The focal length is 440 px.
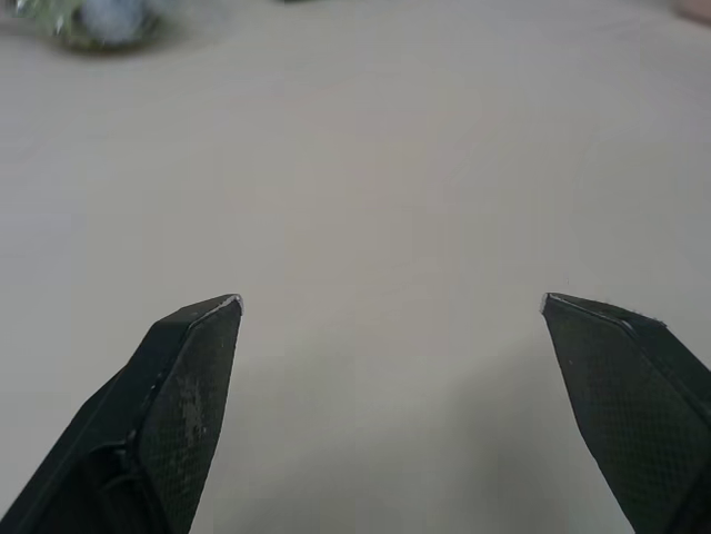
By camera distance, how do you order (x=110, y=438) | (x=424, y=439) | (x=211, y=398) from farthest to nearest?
(x=424, y=439) > (x=211, y=398) > (x=110, y=438)

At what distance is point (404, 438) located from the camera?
11.7 centimetres

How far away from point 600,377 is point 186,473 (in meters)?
0.072

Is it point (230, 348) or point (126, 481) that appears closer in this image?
point (126, 481)

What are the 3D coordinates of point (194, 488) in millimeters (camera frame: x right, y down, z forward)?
(-25, 35, 69)

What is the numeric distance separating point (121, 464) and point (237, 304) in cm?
4.5

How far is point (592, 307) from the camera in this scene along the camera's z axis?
0.083 m

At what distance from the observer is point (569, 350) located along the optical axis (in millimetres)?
88

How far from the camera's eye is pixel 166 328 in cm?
7.3

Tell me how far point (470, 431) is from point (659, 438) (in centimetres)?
5.7

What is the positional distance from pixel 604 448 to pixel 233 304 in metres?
0.076

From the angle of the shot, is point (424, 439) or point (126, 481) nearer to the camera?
point (126, 481)

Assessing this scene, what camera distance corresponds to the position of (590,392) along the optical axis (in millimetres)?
82

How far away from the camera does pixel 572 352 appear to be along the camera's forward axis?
87mm

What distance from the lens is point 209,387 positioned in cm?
7.8

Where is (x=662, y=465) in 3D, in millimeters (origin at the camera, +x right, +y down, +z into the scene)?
(45, 29, 63)

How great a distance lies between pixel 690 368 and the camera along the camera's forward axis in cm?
6.3

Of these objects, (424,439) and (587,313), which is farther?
(424,439)

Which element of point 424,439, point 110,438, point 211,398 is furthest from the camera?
point 424,439

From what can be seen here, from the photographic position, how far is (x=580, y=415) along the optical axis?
0.283ft

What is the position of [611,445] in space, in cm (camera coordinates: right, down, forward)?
(4.5, 3.1, 7.6)
